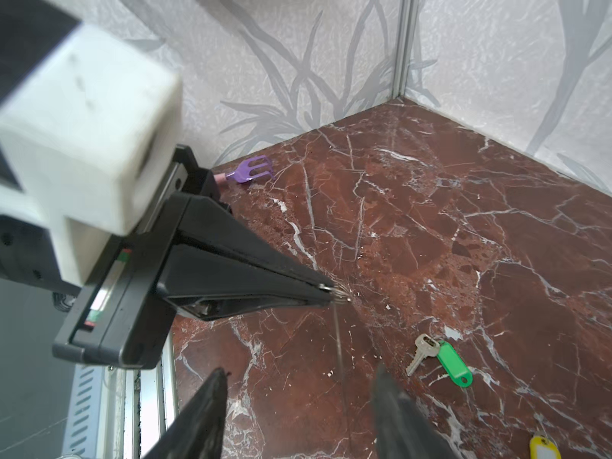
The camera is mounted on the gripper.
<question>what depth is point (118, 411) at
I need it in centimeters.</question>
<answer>30.6</answer>
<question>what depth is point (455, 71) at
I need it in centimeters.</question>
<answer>64.0</answer>
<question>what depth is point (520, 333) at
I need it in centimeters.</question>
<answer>31.9</answer>
